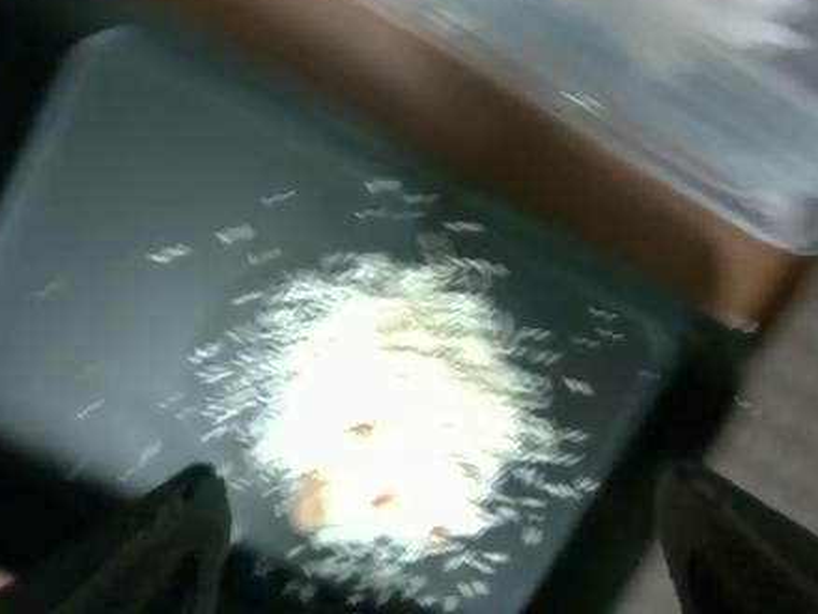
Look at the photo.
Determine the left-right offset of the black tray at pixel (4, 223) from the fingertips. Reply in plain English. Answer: It's 15.7 cm to the left.
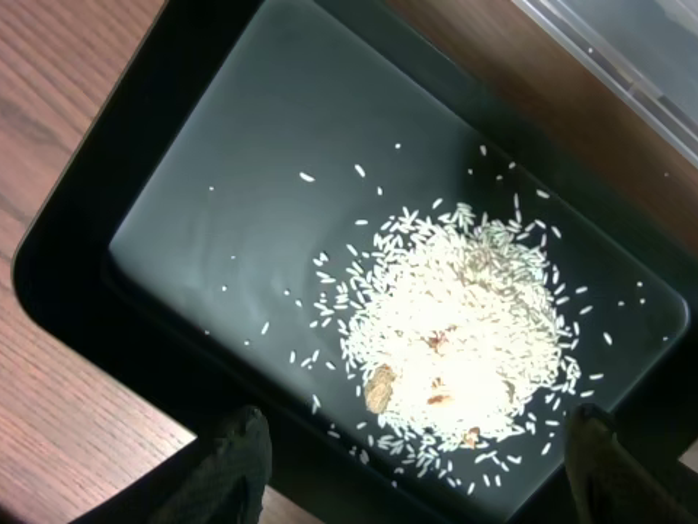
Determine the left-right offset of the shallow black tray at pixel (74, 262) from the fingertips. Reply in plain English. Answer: It's 15.6 cm to the left.
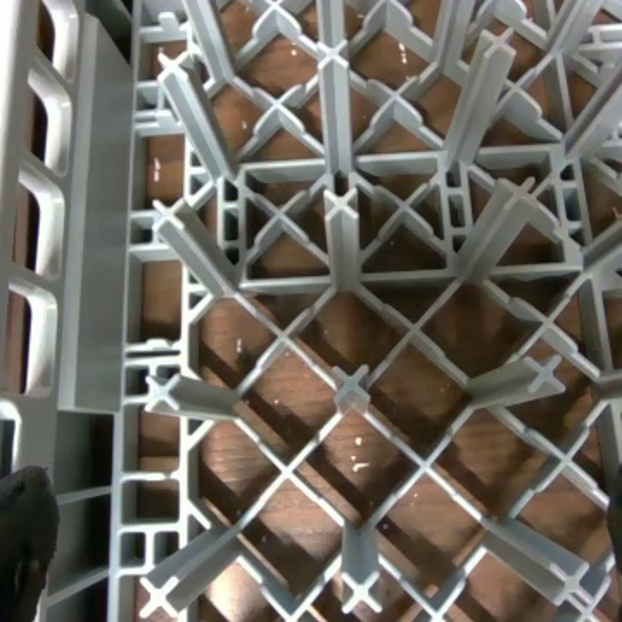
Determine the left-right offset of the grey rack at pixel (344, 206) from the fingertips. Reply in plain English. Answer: It's 0.6 cm to the right.
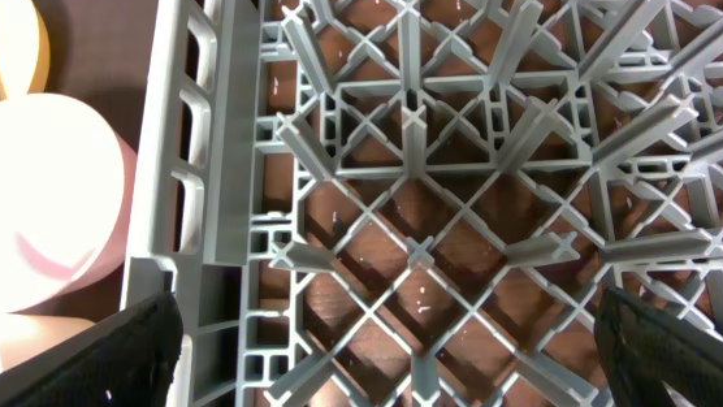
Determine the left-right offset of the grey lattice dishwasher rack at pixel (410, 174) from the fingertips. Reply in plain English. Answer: It's 1.6 cm to the right.
